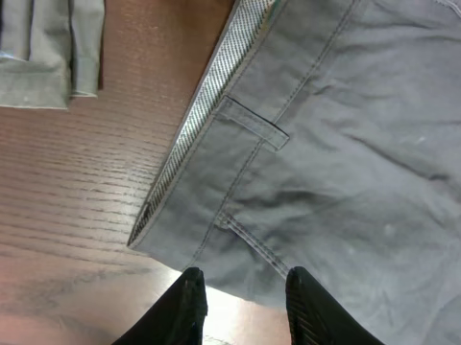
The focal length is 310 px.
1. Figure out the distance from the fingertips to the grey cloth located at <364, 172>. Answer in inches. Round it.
Roughly 6in.
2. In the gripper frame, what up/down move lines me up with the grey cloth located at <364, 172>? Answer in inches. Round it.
Down by 1in.
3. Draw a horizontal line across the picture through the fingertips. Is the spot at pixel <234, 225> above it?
Yes.
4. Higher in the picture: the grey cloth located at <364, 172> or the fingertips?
The grey cloth located at <364, 172>.
